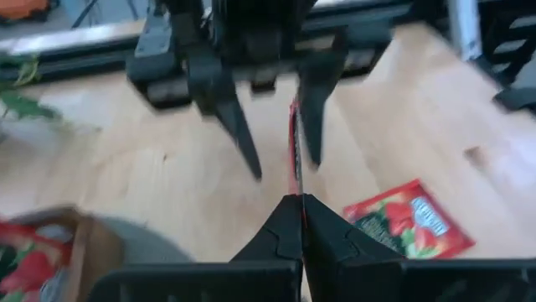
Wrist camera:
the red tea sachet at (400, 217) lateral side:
Right.
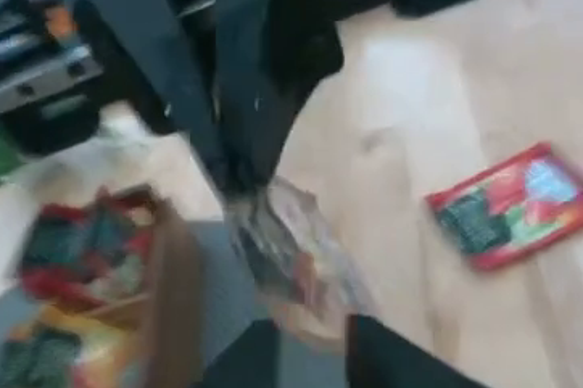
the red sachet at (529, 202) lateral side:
Right.
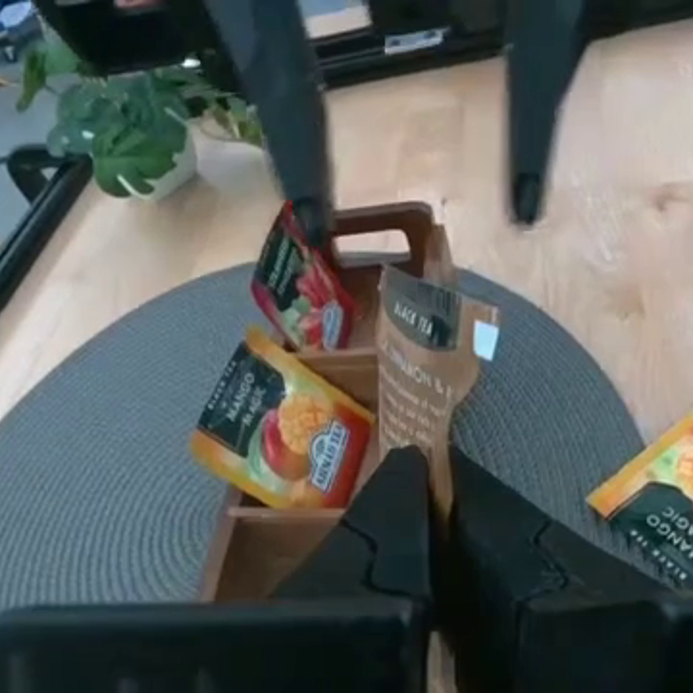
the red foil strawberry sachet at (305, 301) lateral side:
Left.
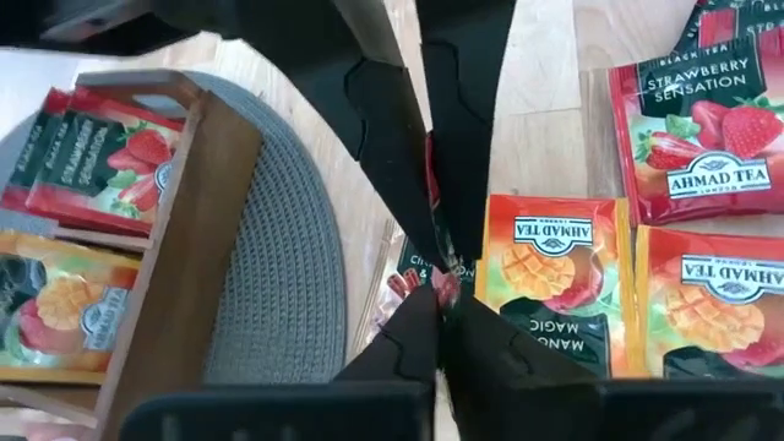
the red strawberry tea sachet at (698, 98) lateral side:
Right.
